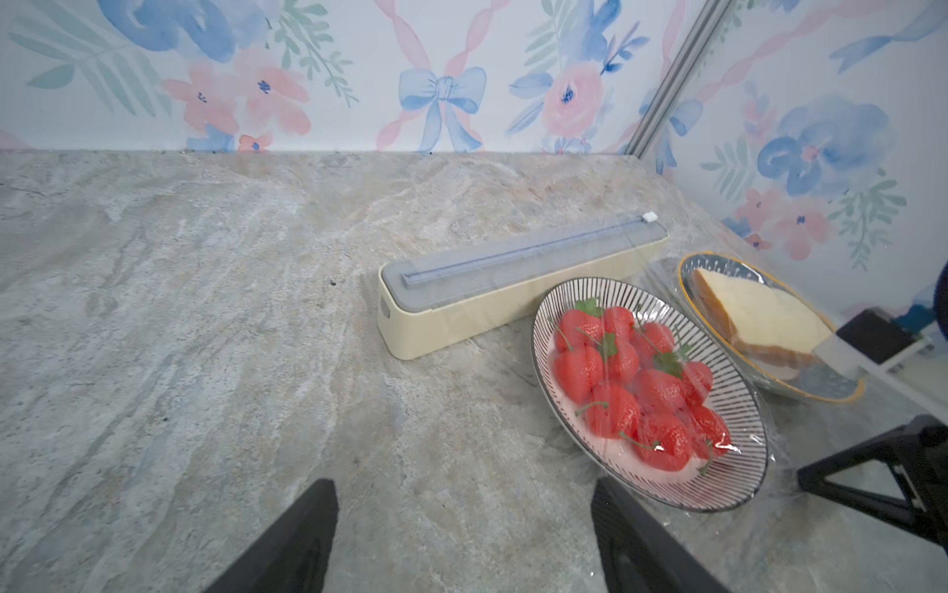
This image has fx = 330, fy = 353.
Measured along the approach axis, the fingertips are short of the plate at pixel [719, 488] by 0.090 m.
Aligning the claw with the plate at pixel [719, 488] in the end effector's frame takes 0.178 m right and 0.127 m down.
